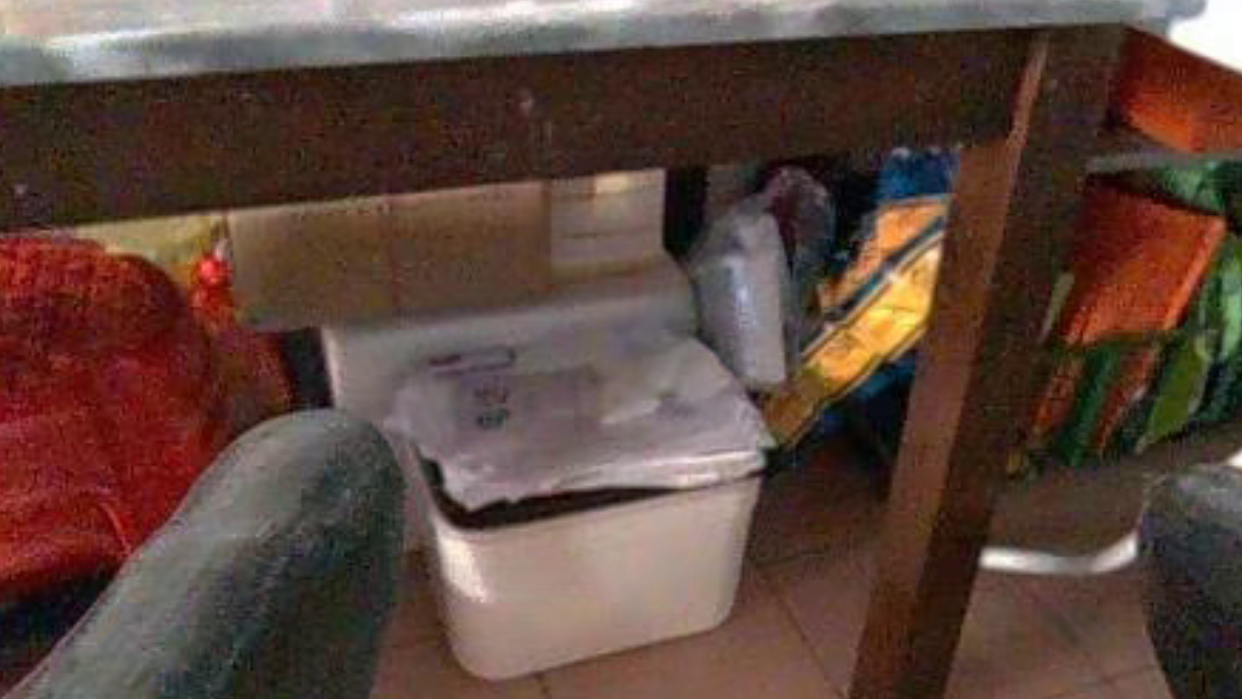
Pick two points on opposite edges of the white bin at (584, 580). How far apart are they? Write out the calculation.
True size ≈ 28.6 cm
Edge pixels: (439, 591), (739, 570)
Apparent size = sqrt((739 - 439)^2 + (591 - 570)^2) = 301 px
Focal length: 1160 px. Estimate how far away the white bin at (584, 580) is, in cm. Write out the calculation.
Distance from the camera = focal length * true size / apparent size = 1160 * 28.6 / 301 = 110.2 cm
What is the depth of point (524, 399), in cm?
104.5
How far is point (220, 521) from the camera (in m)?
0.077
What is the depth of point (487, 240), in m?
1.100
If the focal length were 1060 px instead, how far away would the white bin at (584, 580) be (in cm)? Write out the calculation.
Distance from the camera = focal length * true size / apparent size = 1060 * 28.6 / 301 = 100.7 cm
